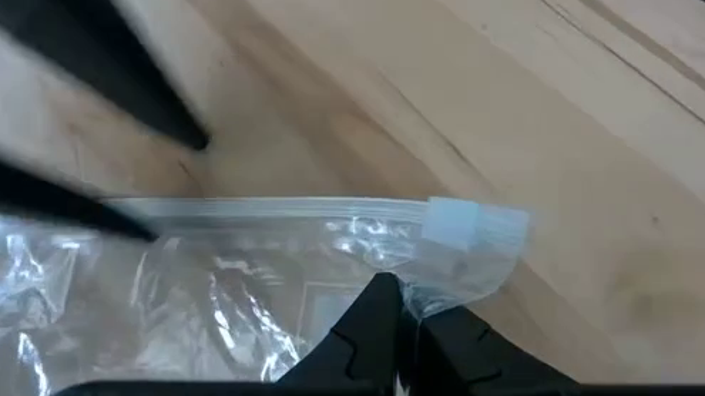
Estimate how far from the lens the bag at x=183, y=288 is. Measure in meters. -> Approx. 0.124 m
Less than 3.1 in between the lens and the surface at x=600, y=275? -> No
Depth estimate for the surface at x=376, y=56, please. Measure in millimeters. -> Approx. 147 mm
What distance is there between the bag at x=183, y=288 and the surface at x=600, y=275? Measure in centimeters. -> Approx. 10.9 cm
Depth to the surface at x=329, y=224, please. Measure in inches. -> Approx. 5.0 in
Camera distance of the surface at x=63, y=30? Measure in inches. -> Approx. 4.3 in
